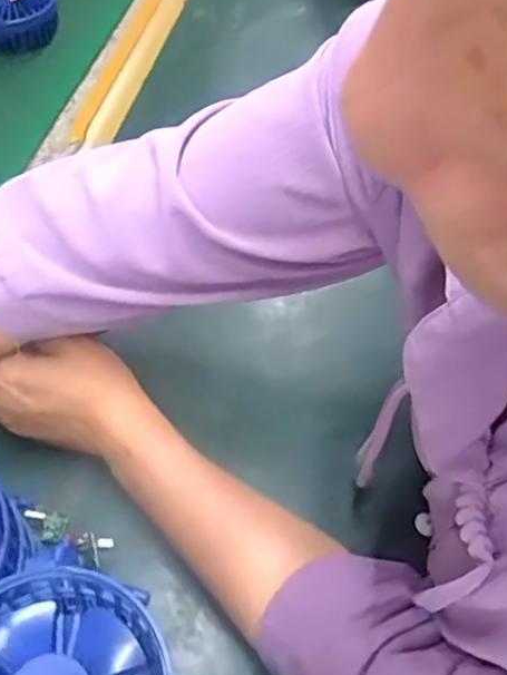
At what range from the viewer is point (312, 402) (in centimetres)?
47.6

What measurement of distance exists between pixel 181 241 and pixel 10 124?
521 mm

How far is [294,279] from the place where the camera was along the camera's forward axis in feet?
1.186

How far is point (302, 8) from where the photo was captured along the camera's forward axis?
730 mm

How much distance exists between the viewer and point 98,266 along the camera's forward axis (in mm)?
341

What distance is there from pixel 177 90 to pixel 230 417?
1.127ft

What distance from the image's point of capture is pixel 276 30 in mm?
706

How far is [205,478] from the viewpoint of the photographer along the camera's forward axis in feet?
1.248

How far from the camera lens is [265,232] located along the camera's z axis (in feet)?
1.089

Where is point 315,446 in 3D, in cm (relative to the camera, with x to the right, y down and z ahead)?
(4.1, 7.5, 46.9)

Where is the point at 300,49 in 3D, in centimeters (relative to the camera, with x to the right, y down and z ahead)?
(4.6, -29.7, 70.9)

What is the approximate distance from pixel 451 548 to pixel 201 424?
19.4 centimetres

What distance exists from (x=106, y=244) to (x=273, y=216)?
0.280ft

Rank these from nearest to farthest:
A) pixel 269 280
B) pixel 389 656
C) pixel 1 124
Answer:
pixel 389 656 → pixel 269 280 → pixel 1 124

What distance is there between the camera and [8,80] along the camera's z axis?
72.3 cm

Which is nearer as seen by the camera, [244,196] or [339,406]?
[244,196]

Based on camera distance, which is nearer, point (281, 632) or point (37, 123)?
point (281, 632)

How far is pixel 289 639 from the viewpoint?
0.325 meters

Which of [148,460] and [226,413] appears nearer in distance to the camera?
[148,460]

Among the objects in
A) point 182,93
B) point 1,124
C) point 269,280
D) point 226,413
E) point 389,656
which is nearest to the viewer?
point 389,656

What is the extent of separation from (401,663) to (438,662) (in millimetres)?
16

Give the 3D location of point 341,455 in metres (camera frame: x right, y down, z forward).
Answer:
(0.058, 0.080, 0.467)

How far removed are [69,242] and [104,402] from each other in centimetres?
10.0
